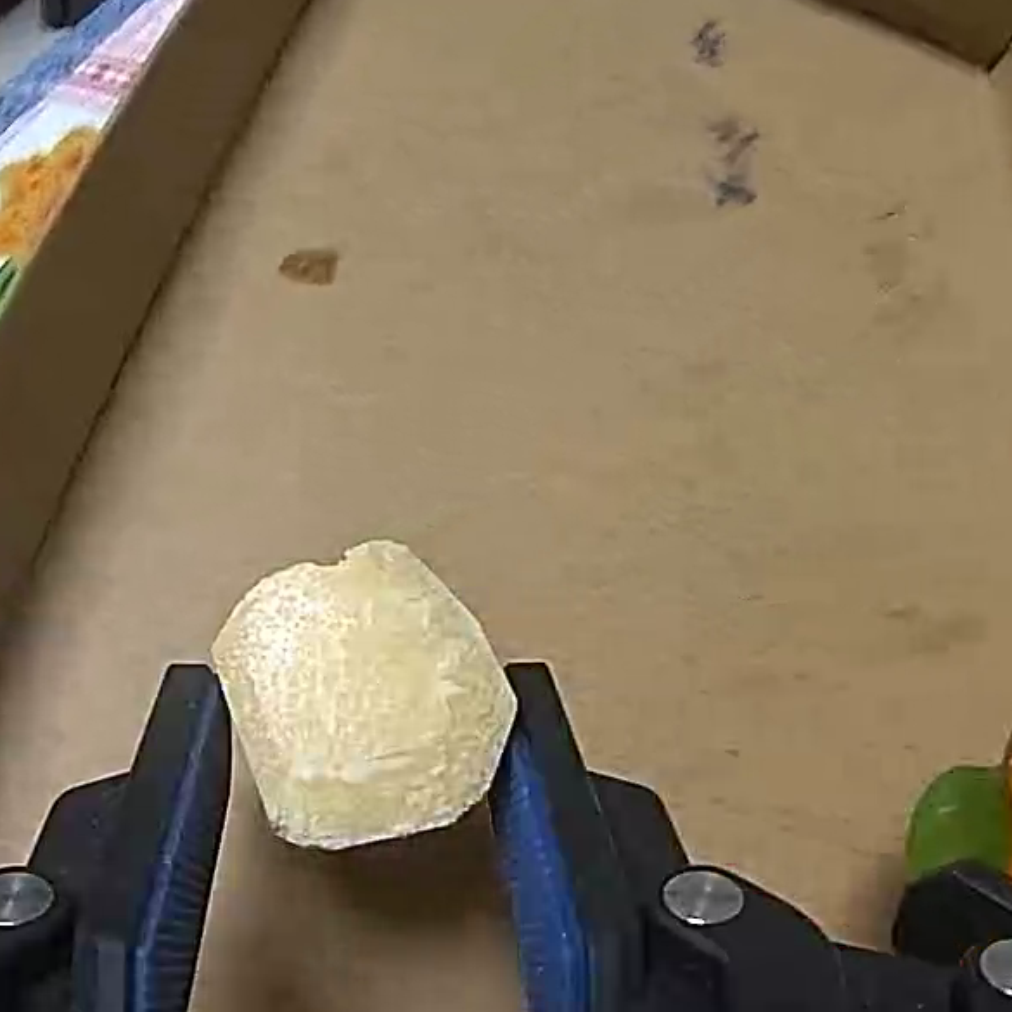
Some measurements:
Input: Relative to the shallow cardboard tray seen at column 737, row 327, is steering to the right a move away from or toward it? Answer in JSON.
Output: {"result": "toward"}
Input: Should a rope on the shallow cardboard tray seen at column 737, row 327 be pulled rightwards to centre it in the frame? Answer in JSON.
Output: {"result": "no"}
